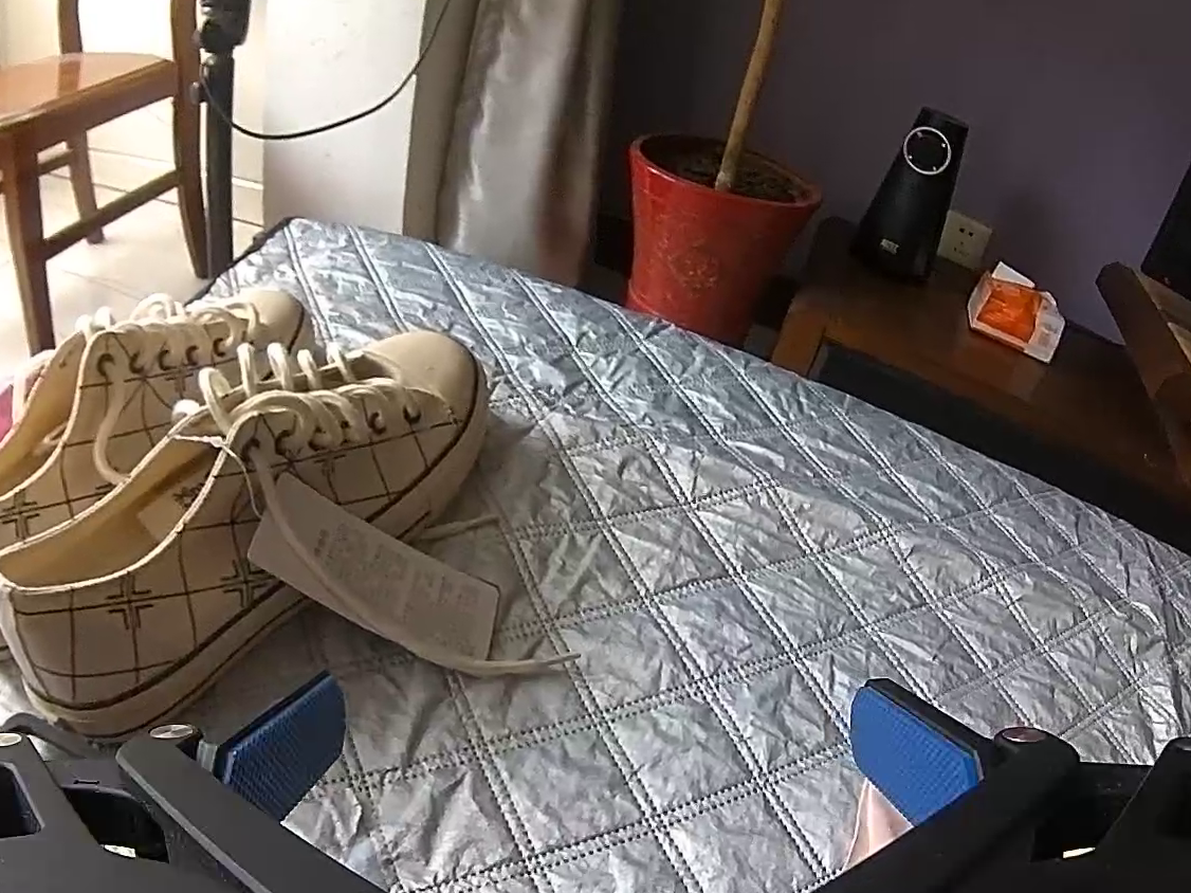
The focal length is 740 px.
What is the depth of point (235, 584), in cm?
24.2
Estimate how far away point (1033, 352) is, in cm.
78.3
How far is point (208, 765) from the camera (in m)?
0.08
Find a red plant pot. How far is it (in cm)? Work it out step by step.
Location: (708, 250)
Endpoints: (633, 209), (781, 264)
Apparent size = sqrt((781 - 633)^2 + (264 - 209)^2) = 158 px
Real size: about 18.0 cm
Distance = focal length * real size / apparent size = 740 * 18.0 / 158 = 84.3 cm
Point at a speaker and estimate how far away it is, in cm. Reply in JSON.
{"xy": [901, 225], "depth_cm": 83.0}
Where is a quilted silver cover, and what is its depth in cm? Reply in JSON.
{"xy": [737, 541], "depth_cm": 36.1}
